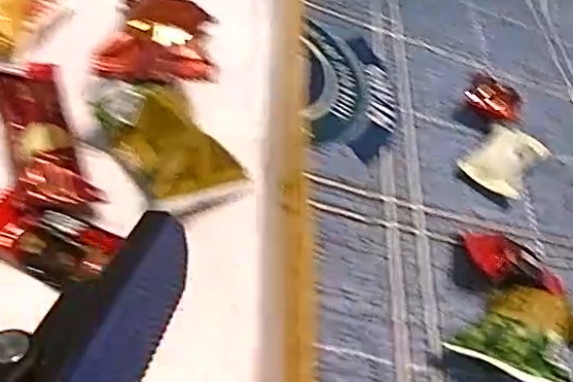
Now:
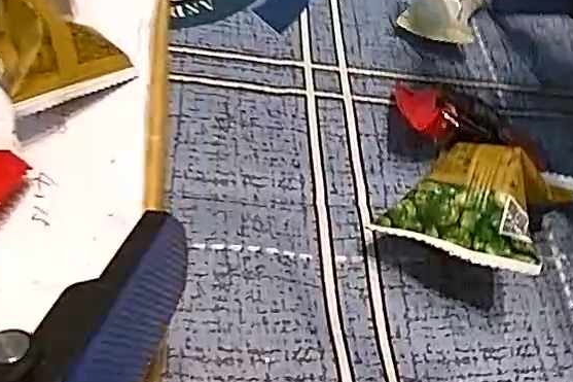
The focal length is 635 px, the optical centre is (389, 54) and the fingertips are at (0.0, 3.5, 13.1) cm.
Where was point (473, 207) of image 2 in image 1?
[529, 340]
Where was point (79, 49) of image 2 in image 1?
[213, 161]
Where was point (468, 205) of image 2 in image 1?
[525, 337]
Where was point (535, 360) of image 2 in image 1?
out of view
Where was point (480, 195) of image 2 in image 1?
[536, 330]
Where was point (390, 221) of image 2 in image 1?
[459, 342]
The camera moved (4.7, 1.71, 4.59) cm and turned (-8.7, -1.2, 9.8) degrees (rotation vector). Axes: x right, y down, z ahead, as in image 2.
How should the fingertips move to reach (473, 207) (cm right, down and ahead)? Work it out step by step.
In image 1: (529, 340)
Lens distortion: too large to triangulate
Depth by eye ≈ 18.1 cm
Right of the camera ≈ 2.5 cm
Down from the camera ≈ 4.5 cm
From the fingertips = (right, down, depth) − fingertips = (2.5, 4.5, 18.1) − (0.0, 3.5, 13.1) = (2.5, 1.0, 5.0) cm
Is that point where the fingertips would close? no
